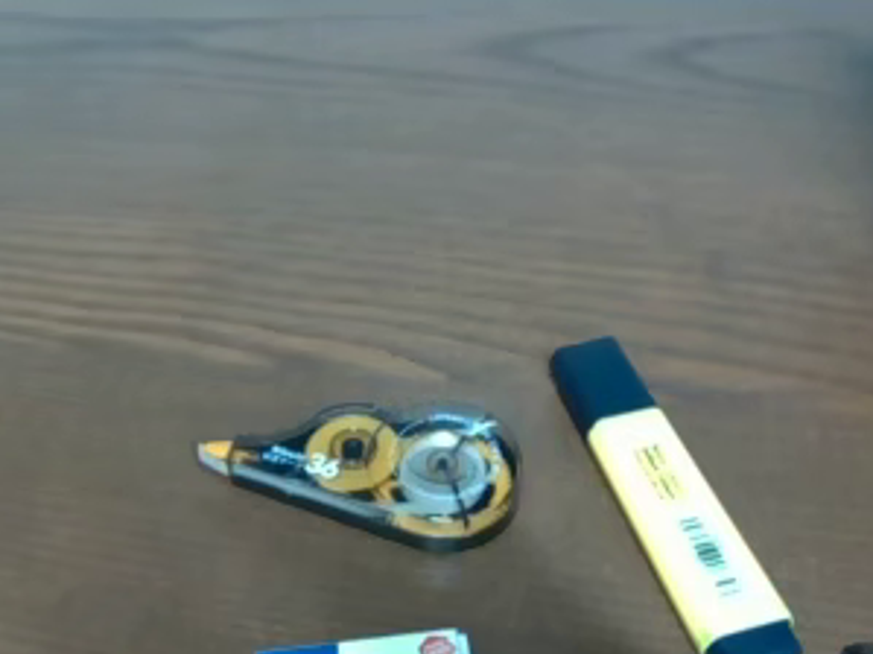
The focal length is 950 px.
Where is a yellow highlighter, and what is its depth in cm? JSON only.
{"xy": [722, 591], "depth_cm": 24.3}
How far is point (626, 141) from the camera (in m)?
0.430
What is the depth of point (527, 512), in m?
0.282
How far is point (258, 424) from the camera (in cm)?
31.1
